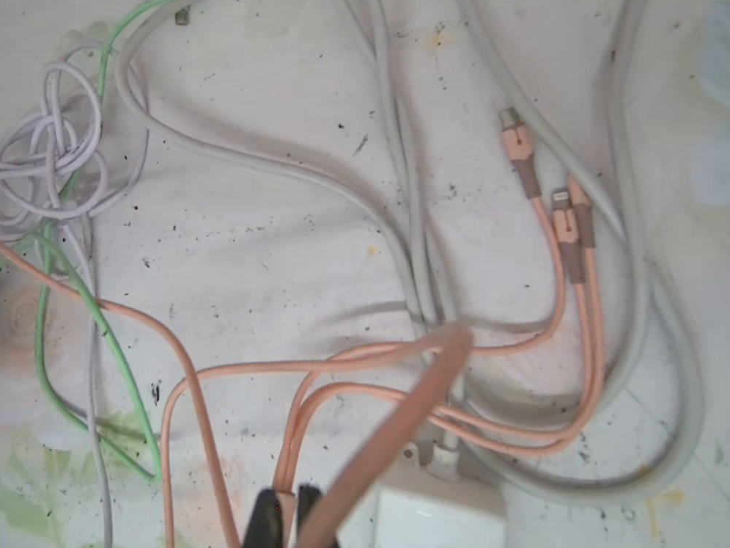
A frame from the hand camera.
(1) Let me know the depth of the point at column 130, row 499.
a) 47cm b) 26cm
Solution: b) 26cm
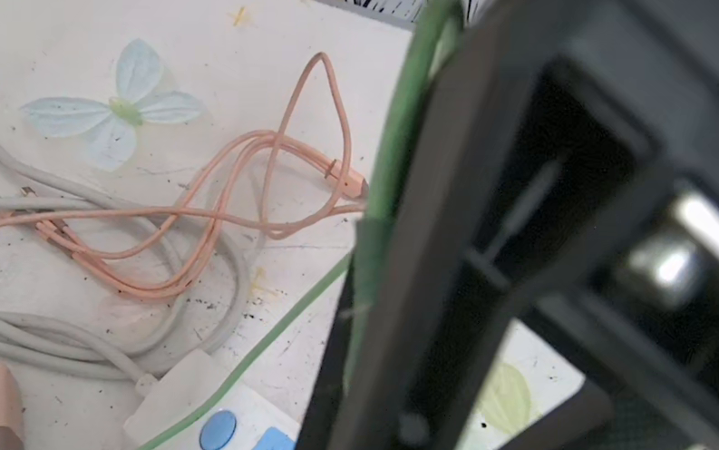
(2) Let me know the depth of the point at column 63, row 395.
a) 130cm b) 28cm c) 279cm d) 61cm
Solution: b) 28cm
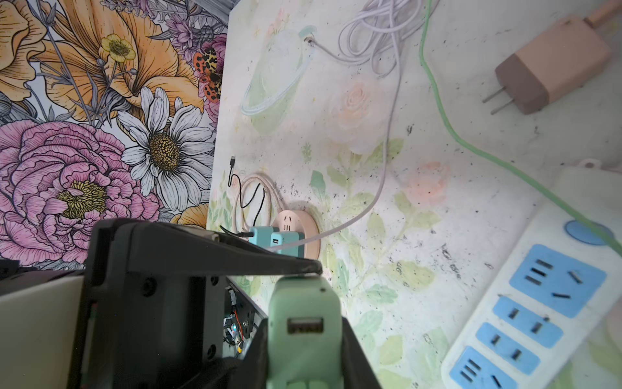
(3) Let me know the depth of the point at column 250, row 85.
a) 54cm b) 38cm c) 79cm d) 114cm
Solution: a) 54cm
